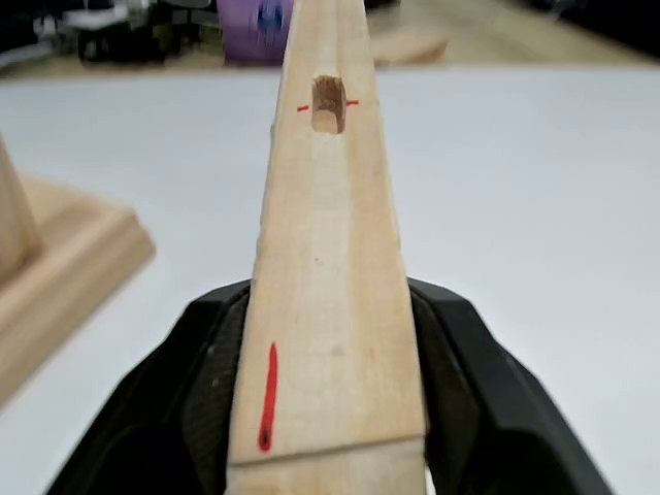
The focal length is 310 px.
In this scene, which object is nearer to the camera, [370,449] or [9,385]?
[370,449]

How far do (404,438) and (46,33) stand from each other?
0.583 meters

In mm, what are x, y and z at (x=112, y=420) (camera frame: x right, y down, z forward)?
(-38, 27, 55)

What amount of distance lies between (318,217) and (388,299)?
0.033m

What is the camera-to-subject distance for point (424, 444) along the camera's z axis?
61mm

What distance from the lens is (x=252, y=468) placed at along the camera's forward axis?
0.058 m

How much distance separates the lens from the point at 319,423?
0.061m

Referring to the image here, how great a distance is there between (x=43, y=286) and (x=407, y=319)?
0.131 meters

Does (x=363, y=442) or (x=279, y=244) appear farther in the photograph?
(x=279, y=244)

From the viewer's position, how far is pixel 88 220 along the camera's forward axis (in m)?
0.136

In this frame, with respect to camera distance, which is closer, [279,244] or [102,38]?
[279,244]

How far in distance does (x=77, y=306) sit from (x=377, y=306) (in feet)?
0.410

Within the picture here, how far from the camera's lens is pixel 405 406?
0.063 meters

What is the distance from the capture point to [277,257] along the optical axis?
0.084 meters

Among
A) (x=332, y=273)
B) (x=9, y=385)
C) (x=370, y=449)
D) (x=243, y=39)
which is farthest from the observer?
(x=243, y=39)

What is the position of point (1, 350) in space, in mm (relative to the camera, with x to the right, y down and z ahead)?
(-112, 29, 105)

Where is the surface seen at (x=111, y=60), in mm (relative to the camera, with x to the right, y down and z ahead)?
(-250, -235, 357)

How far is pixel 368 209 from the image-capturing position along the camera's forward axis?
94 millimetres

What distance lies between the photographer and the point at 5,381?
10.8 cm

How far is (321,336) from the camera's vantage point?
7.1cm

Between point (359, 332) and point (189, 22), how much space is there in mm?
498

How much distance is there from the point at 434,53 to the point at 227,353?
0.442 meters

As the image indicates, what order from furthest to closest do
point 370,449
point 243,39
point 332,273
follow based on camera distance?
1. point 243,39
2. point 332,273
3. point 370,449
